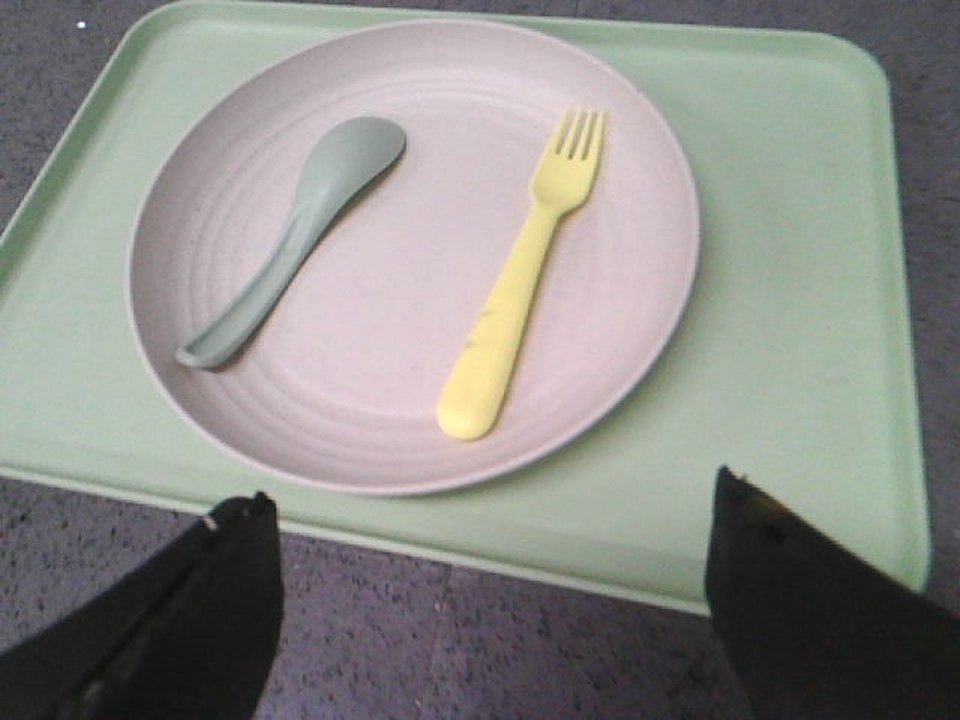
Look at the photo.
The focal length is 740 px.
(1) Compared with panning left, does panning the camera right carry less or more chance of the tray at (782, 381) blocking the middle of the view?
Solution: More
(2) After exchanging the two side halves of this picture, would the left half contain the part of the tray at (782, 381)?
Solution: Yes
